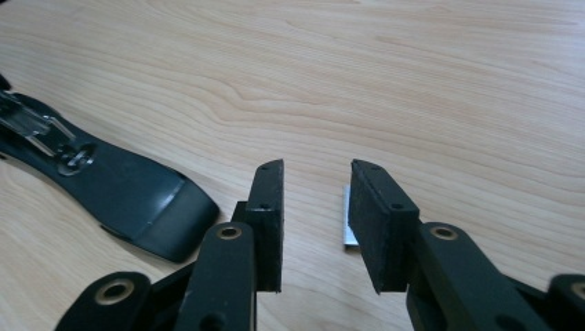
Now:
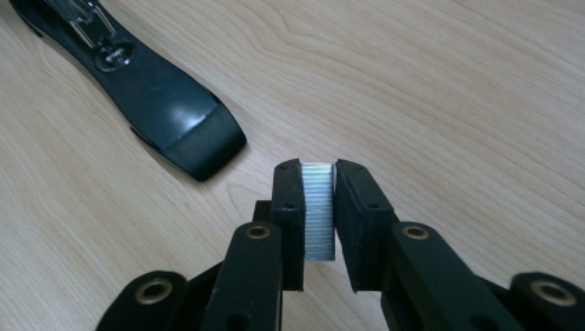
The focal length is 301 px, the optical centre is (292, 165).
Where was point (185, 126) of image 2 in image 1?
[155, 209]
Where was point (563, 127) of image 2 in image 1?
[516, 123]
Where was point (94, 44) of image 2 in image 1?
[54, 152]
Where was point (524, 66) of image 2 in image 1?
[463, 79]
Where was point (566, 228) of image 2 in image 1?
[556, 216]
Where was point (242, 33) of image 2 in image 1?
[199, 111]
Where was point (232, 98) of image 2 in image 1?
[199, 172]
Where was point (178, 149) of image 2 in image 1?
[151, 235]
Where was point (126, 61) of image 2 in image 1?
[89, 161]
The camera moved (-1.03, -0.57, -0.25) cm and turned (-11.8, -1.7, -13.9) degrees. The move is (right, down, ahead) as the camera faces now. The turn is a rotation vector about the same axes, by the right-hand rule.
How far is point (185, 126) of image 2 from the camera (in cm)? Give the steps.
In image 1: (155, 209)
Lens distortion: small
Corrected for the turn = (155, 209) rotated by (11.8, 1.7, 13.9) degrees = (166, 114)
Parallax in x = 166 - 185 = -19 px
Pixels from centre = 166 - 292 = -126 px
Depth = (focal length * move right - pixels from centre * move ahead) / parallax = (301 * (-1.03) - (-126) * (-0.25)) / (-19) = (-310.03 - 31.5) / (-19) = -341.53 / (-19) = 18.0 cm
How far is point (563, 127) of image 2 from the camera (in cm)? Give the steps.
In image 1: (516, 123)
Lens distortion: small
Corrected for the turn = (516, 123) rotated by (11.8, 1.7, 13.9) degrees = (549, 117)
Parallax in x = 549 - 563 = -14 px
Pixels from centre = 549 - 292 = 257 px
Depth = (focal length * move right - pixels from centre * move ahead) / parallax = (301 * (-1.03) - 257 * (-0.25)) / (-14) = (-310.03 - (-64.25)) / (-14) = -245.78 / (-14) = 17.6 cm
